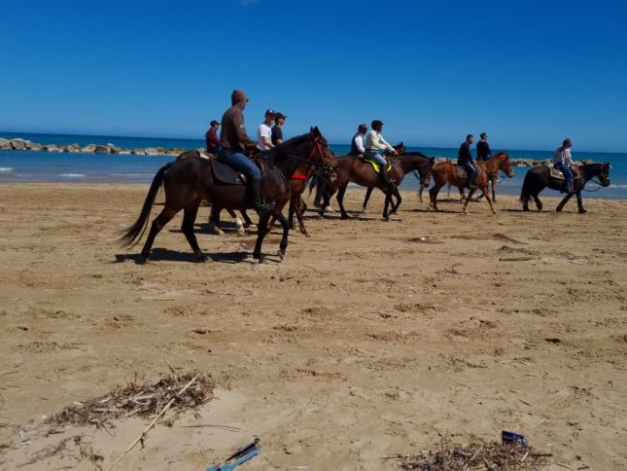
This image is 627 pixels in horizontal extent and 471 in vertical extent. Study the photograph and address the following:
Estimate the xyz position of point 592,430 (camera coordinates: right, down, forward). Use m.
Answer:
(2.05, 1.43, 3.97)

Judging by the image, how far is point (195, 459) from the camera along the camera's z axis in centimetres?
368

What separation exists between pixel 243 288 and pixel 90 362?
108 inches

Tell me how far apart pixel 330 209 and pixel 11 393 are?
13.4m

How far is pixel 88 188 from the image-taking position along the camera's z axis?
75.6 ft

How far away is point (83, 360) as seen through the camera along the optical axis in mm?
5240

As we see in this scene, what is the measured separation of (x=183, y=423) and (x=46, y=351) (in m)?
2.08

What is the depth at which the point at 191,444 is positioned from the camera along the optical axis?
3.85 metres

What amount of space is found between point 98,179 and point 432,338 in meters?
26.8

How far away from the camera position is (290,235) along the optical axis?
39.4 feet

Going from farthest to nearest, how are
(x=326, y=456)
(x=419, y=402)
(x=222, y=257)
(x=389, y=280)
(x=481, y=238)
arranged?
(x=481, y=238) > (x=222, y=257) > (x=389, y=280) > (x=419, y=402) > (x=326, y=456)

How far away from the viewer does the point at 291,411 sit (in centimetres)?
431

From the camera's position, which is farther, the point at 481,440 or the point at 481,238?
the point at 481,238

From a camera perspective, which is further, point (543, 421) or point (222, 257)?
point (222, 257)

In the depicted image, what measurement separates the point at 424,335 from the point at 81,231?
8.40m

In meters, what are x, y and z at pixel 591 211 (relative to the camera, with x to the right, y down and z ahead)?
(9.31, -0.80, 18.11)

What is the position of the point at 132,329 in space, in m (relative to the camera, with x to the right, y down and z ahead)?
(-1.91, 0.99, 6.07)

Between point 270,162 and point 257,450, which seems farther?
point 270,162

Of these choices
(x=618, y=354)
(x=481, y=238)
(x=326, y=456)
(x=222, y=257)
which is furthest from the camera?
(x=481, y=238)

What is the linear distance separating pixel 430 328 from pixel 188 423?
10.0ft

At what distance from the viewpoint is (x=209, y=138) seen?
1284cm

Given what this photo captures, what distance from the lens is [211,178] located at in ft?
29.2

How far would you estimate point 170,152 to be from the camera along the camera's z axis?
6619 cm
